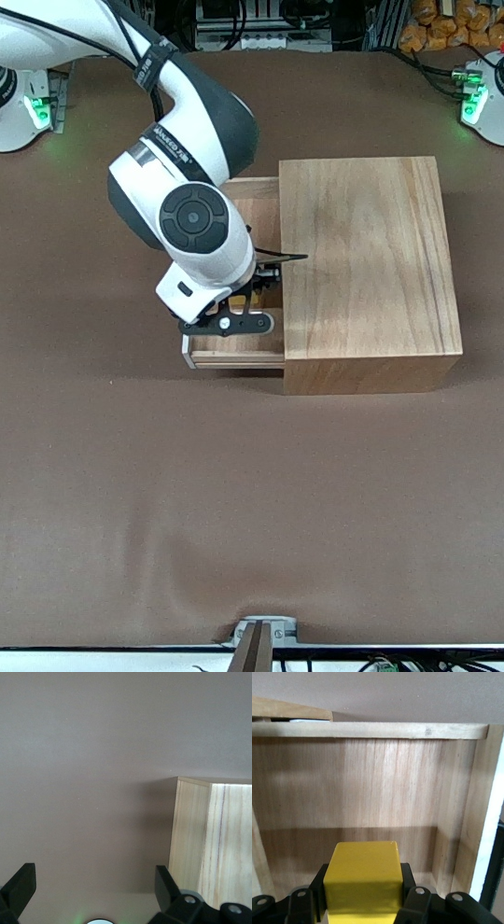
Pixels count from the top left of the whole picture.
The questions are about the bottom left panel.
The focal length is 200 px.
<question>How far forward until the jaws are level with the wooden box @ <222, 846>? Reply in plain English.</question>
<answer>28.8 cm more.</answer>
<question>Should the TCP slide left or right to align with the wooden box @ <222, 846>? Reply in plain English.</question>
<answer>Hmm, right.</answer>
